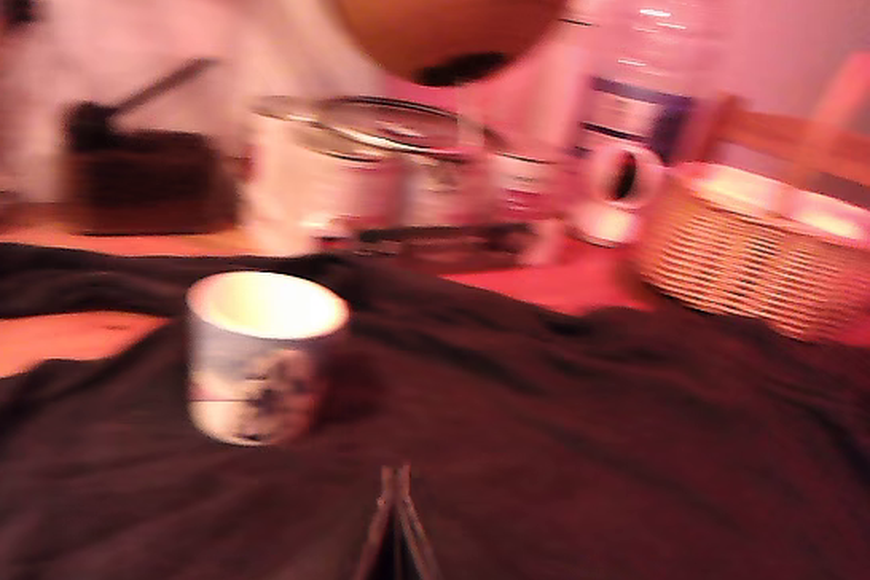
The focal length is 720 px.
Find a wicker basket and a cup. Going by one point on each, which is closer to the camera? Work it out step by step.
Wicker basket: pixel (736, 241), depth ≈ 67.2 cm
Cup: pixel (249, 349), depth ≈ 39.2 cm
Compare the depths: 39.2 < 67.2
Closer: cup
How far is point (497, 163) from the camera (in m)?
0.692
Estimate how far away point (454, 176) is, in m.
0.661
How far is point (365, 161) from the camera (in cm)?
60.6
